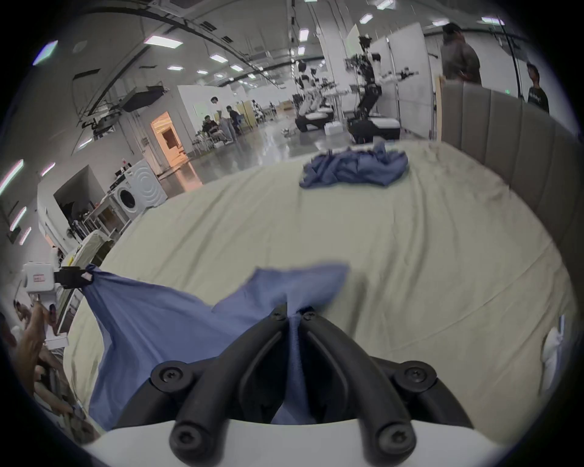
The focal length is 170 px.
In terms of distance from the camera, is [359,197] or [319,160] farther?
[319,160]

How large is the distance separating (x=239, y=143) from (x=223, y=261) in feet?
16.744

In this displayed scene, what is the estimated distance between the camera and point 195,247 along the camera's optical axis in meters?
0.418

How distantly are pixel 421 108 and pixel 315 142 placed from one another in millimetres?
1777

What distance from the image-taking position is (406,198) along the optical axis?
359 mm

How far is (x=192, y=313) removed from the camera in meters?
0.239

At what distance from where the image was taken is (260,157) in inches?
104.55

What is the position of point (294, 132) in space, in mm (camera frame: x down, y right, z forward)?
(-2284, 62, 3484)

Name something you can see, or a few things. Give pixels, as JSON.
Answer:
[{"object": "padded headboard", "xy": [505, 133]}]

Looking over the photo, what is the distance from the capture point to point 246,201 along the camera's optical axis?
0.532m

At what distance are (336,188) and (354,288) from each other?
12.05 inches

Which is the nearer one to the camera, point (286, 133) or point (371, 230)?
point (371, 230)

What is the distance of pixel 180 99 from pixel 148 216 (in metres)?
6.913

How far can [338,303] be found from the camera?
0.234 metres

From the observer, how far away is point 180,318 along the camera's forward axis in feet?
0.788

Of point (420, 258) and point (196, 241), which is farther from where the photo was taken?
point (196, 241)

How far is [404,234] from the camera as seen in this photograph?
287 mm

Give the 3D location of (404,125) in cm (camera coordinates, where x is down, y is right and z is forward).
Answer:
(-188.7, 194.5, 219.5)
